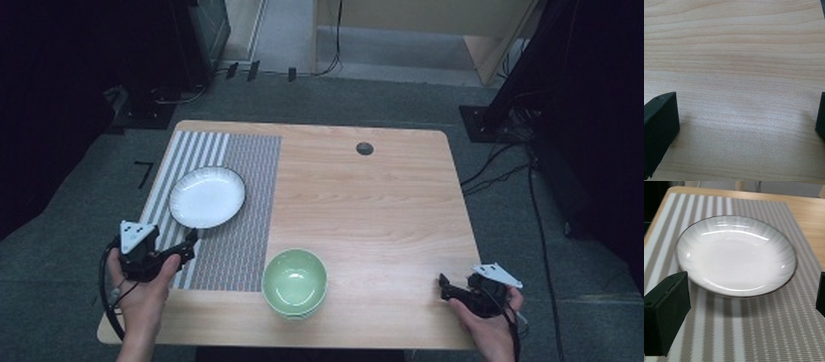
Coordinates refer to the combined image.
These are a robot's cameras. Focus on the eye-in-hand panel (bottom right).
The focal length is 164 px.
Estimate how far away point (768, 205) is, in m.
0.419
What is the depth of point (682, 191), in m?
0.413
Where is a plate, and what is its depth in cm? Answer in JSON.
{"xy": [736, 255], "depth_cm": 27.3}
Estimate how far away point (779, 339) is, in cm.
19.3
